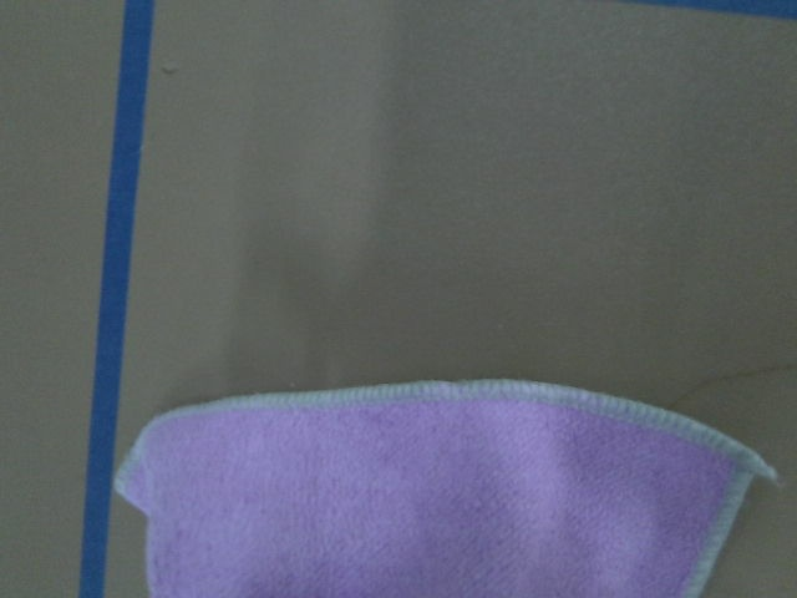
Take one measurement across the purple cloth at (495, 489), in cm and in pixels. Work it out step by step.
Real size ≈ 20.2 cm
Opposite edges: (117, 489), (745, 489)
Apparent size = 745 − 117 = 628 px
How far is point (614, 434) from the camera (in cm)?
16.4
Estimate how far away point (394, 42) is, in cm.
16.6
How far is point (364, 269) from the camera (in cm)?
17.6
